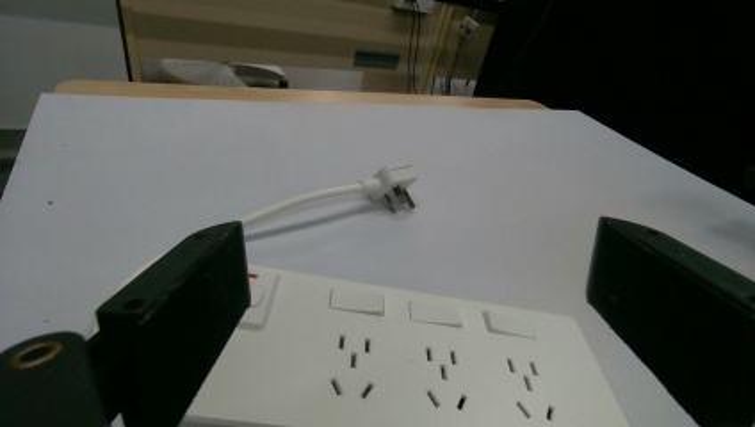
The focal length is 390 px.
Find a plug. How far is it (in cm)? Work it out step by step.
Position in the image: (387, 185)
Endpoints: (386, 168), (397, 206)
Span in the image = sqrt((397 - 386)**2 + (206 - 168)**2) = 40 px
Real span ~ 3.4 cm
Depth = focal length * real span / span in the image = 390 * 3.4 / 40 = 33.1 cm
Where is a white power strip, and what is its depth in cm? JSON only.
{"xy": [349, 353], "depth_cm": 18.2}
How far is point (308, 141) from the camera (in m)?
0.406
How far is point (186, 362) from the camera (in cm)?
7.1
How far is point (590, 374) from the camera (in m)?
0.204
